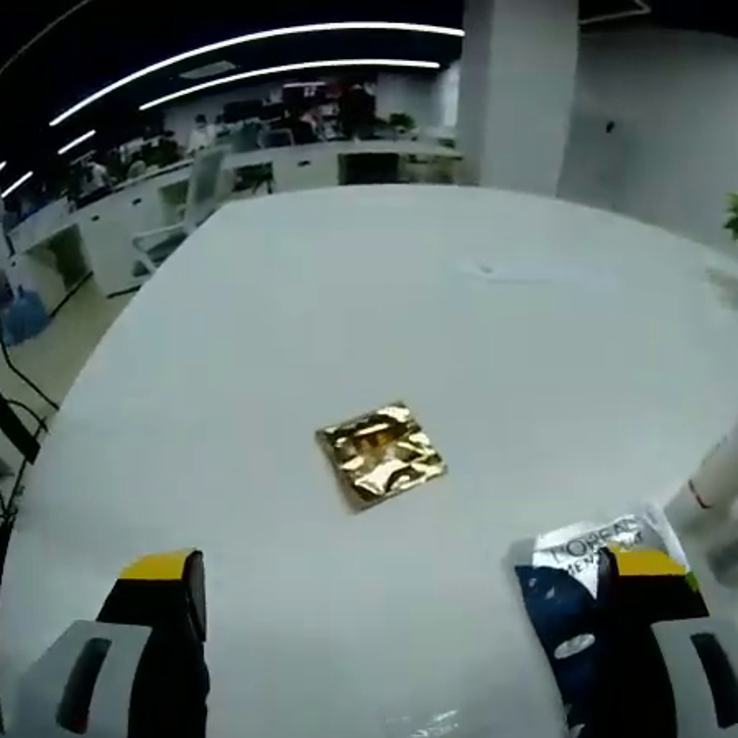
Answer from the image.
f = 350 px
I'd like to know the width of the small gold packet. (Unit: centimetres) Roughly is fine. Reply in plain English.
Answer:
Roughly 6 cm.
